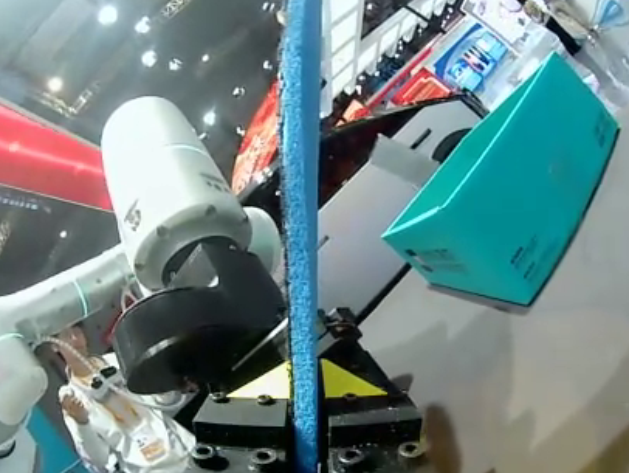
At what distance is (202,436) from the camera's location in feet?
0.23

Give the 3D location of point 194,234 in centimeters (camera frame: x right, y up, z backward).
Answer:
(-7.8, 0.1, -20.4)

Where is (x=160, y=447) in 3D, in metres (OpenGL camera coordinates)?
(-0.613, -0.839, -1.009)

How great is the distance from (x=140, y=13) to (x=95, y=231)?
14.479 ft

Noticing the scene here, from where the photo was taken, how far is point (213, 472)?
0.06m

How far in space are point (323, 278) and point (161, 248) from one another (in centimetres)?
238.2

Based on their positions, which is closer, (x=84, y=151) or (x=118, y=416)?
(x=118, y=416)

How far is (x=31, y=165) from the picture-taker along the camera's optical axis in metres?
3.81

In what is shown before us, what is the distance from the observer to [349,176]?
8.981ft

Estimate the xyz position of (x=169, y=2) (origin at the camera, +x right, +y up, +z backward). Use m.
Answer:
(-2.541, 4.195, -4.343)

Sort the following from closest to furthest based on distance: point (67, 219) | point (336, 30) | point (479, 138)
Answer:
point (479, 138) → point (67, 219) → point (336, 30)

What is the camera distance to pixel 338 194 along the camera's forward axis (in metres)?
2.58

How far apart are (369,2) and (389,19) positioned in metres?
0.67

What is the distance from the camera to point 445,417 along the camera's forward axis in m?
0.26

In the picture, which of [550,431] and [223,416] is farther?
[550,431]

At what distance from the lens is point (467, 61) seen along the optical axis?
6.05 m

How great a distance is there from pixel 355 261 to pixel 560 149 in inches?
90.47

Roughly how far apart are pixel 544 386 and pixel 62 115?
21.929 ft

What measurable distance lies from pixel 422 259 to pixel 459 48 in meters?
7.80

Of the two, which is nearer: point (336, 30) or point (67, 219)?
point (67, 219)

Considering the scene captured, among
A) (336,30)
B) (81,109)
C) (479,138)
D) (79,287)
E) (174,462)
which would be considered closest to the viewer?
(79,287)

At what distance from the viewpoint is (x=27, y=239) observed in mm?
4609

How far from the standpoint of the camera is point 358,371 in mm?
151
